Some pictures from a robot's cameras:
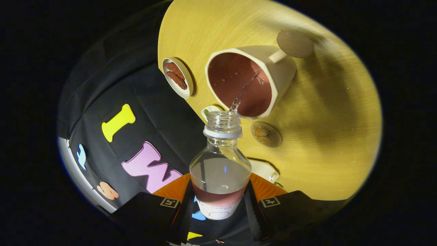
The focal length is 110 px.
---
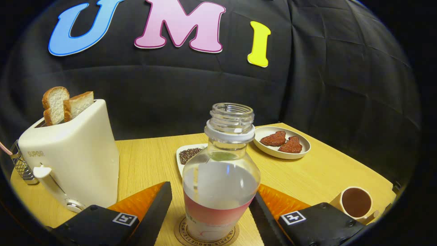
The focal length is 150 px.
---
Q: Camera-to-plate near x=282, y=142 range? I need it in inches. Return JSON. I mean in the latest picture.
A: {"value_in": 16.9}
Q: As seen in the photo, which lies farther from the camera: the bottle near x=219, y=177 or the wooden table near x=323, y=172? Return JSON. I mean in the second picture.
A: {"value": "wooden table"}
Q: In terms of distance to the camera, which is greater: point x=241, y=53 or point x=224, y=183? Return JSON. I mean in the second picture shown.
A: {"value": "point x=241, y=53"}
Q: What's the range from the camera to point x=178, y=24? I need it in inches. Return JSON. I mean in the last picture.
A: {"value_in": 15.9}
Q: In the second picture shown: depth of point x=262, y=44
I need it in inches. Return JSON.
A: {"value_in": 26.1}
